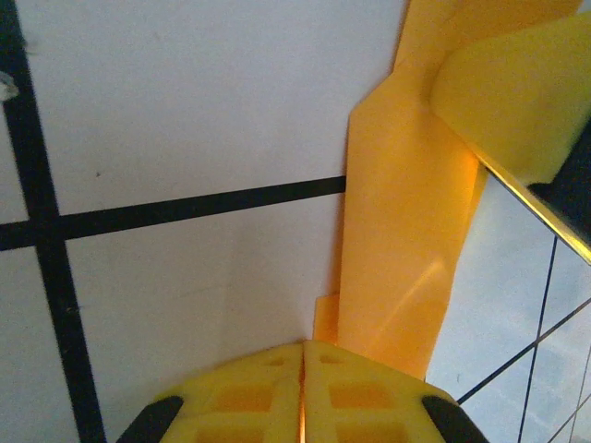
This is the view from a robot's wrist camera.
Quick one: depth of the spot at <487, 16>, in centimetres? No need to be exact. 10cm
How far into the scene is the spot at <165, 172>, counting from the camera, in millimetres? 64mm
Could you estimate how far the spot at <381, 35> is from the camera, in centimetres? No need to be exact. 9cm
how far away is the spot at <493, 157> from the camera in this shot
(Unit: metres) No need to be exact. 0.08m
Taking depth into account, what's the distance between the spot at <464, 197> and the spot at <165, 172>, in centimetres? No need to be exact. 9cm
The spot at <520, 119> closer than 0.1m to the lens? Yes
